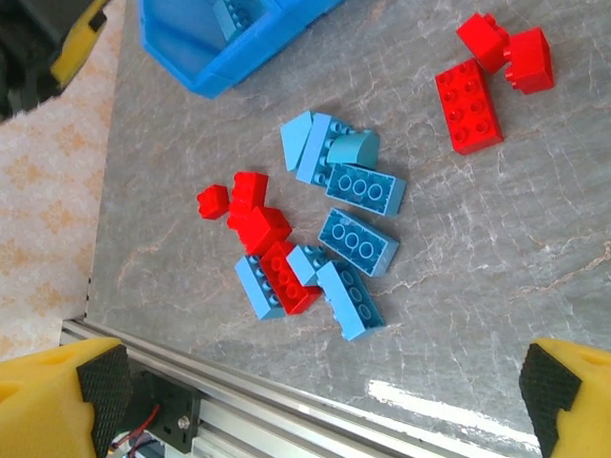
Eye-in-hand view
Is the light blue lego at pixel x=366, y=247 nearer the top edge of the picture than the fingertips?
Yes.
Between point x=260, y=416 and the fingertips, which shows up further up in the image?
In the image, the fingertips appear further up.
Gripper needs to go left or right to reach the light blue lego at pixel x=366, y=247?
From what I can see, right.
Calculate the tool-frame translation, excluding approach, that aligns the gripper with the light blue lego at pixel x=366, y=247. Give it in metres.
Shift 0.035 m right and 0.110 m down.
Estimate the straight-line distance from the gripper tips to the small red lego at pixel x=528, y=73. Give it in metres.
That's about 0.248 m.
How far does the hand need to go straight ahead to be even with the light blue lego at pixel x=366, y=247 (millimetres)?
220 mm.
